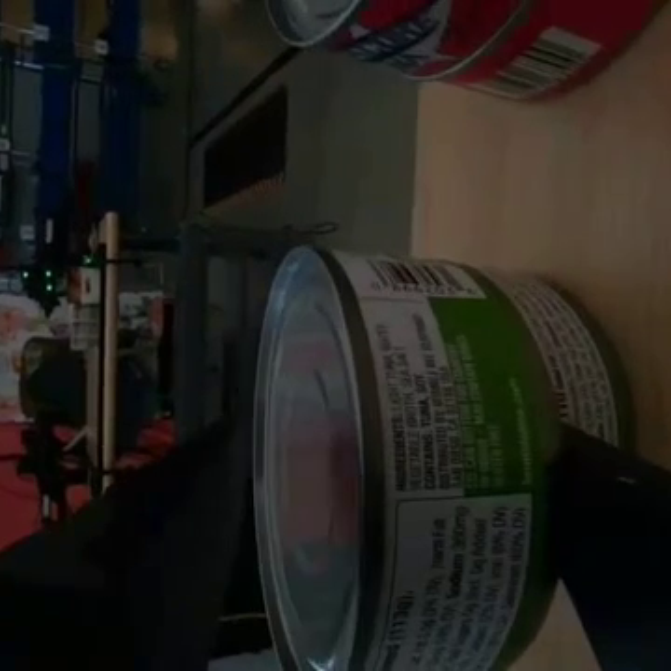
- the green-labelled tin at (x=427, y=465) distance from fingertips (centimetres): 2.0
